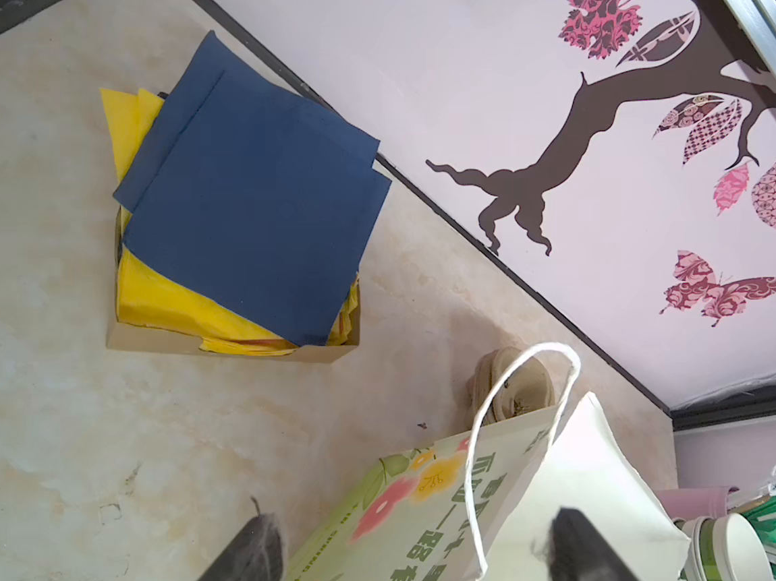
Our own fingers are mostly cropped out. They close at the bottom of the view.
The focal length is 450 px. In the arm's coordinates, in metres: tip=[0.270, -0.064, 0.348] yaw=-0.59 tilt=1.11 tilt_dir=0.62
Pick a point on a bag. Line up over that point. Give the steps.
Bag: pixel (443, 519)
Spot straight below the gripper: (134, 561)
Offset right in the picture ≈ 0.138 m
Offset up in the picture ≈ 0.019 m
Picture right, in the arm's axes = (cos(yaw), sin(yaw)) = (cos(-0.59), sin(-0.59)) = (0.831, -0.556)
Picture up, in the arm's axes = (-sin(yaw), cos(yaw)) = (0.556, 0.831)
Move = offset right × picture right + offset up × picture up = 0.138 × (0.831, -0.556) + 0.019 × (0.556, 0.831) = (0.125, -0.061) m
Target = tip + move = (0.270, -0.064) + (0.125, -0.061) = (0.395, -0.125) m
Length of the move = √(0.125² + (-0.061)²) = 0.139 m
Lined up before the move (within 0.02 m)? 0.139 ≥ 0.02, so no
